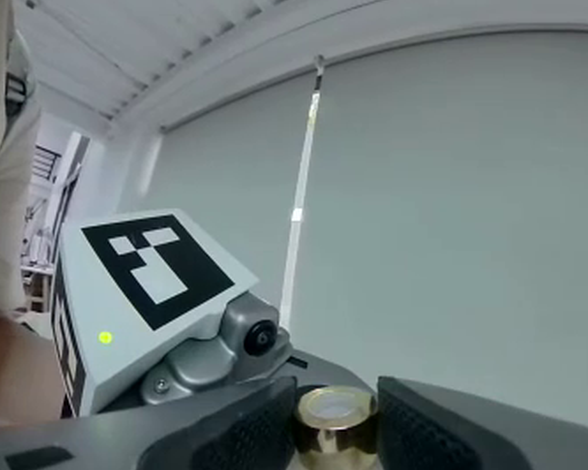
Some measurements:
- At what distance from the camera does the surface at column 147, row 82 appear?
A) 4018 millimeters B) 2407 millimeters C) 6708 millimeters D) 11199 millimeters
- B) 2407 millimeters
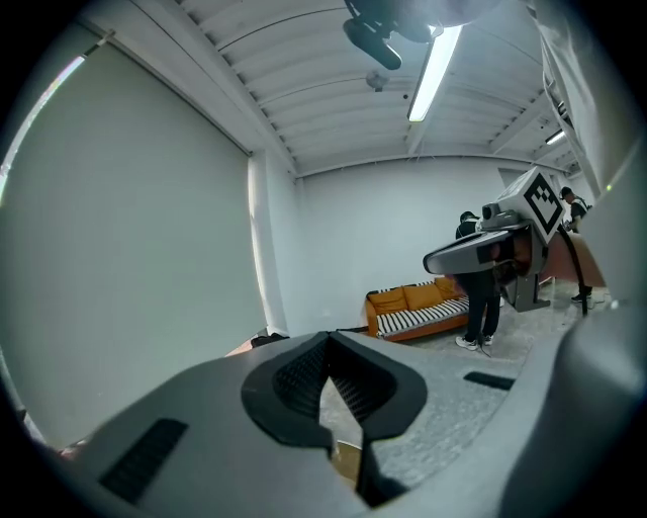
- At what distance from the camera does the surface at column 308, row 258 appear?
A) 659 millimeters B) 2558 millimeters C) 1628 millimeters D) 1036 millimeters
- B) 2558 millimeters
